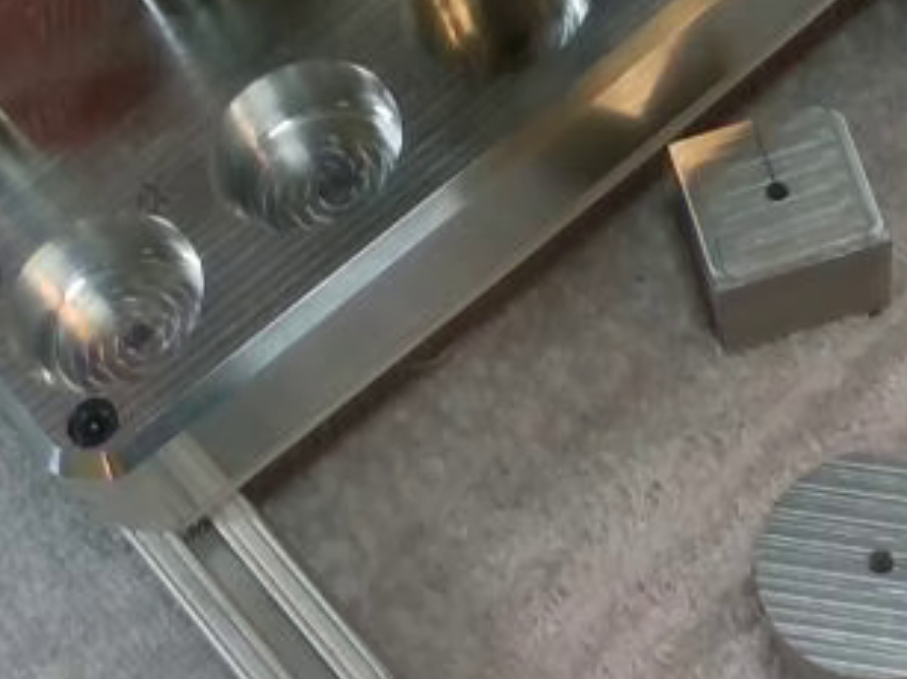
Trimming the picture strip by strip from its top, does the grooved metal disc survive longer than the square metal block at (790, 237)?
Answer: Yes
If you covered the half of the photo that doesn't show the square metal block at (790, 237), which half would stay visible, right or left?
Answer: Right
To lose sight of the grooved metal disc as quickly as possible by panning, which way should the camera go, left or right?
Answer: Left
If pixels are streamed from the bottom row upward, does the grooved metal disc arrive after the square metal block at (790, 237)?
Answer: No
